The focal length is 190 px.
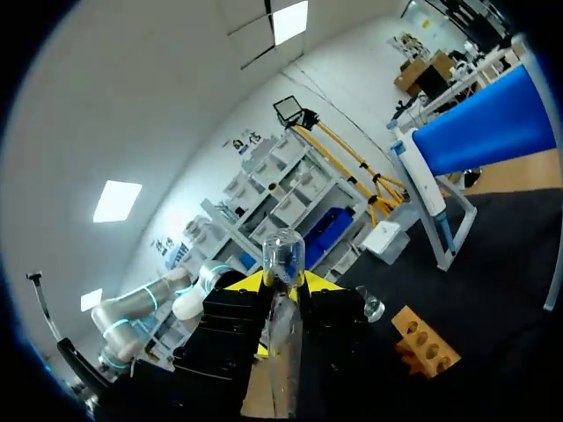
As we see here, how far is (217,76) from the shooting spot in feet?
5.250

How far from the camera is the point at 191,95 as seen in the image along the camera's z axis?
1542 millimetres

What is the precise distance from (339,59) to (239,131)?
2102 mm

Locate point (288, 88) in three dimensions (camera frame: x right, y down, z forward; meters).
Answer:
(0.042, -1.715, 2.332)

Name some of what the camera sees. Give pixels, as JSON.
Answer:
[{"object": "tube", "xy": [283, 303]}]

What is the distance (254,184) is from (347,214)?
3.451 feet

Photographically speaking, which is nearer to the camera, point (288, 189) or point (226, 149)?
point (288, 189)

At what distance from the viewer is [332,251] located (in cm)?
203.9

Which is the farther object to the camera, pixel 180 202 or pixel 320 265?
pixel 180 202

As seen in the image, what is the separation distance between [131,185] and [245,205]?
4.737 feet

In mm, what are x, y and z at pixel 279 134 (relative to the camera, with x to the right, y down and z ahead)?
(-79, -947, 2335)

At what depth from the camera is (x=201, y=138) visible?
2.284m

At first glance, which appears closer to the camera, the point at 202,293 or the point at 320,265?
the point at 202,293

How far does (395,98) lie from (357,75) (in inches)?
28.03

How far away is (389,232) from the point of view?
466 millimetres

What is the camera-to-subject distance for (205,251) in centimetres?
191.7

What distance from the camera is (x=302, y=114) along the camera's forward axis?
170.3 centimetres

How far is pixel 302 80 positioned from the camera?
91.32 inches
